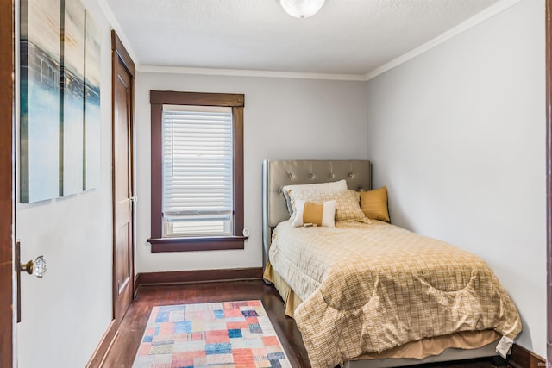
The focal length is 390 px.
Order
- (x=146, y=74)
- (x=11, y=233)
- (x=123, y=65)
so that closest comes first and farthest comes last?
(x=11, y=233)
(x=123, y=65)
(x=146, y=74)

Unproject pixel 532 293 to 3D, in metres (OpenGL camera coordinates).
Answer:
(1.54, -0.66, -2.35)

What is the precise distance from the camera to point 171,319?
3.21 meters

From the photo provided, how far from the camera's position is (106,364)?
8.11 feet

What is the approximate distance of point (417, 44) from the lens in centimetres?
344

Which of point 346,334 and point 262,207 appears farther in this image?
point 262,207

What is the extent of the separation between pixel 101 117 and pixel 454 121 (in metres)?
2.56

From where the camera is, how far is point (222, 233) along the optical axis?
4391 mm

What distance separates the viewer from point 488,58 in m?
2.69

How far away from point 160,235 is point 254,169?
4.09 ft

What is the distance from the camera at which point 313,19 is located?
286cm

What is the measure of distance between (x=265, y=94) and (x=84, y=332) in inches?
120

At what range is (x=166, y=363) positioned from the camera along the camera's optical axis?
2.46m

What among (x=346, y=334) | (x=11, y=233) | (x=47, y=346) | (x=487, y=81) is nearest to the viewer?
(x=11, y=233)

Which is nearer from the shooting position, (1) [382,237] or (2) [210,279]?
(1) [382,237]

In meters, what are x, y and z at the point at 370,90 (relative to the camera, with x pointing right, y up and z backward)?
(1.09, 1.08, -4.55)

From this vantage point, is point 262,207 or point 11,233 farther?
point 262,207

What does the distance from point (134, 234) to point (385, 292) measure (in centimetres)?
266

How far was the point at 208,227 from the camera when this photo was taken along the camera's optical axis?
4.36m

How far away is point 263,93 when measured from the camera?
14.4ft

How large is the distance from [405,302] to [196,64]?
10.0 ft

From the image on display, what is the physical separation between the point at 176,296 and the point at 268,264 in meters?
0.99

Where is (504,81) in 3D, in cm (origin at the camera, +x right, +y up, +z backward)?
(148, 67, -254)
